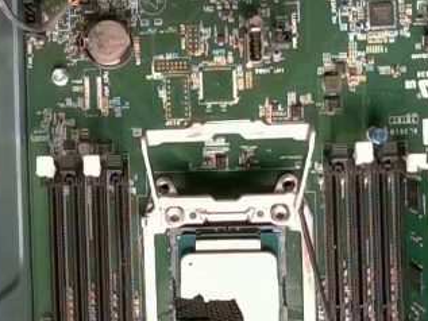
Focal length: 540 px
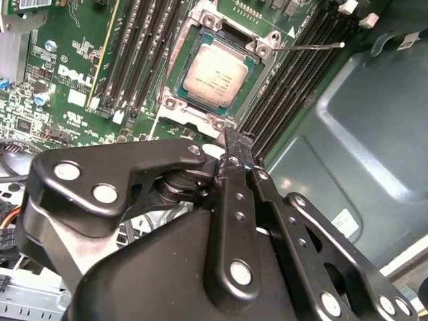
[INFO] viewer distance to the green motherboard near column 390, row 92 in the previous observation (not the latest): 24.1 cm.
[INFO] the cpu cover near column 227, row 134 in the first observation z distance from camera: 24.2 cm.
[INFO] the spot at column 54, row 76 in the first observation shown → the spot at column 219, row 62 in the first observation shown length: 7.6 cm.
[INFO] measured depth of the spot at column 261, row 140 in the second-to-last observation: 24.2 cm.
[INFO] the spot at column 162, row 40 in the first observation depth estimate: 23.9 cm.
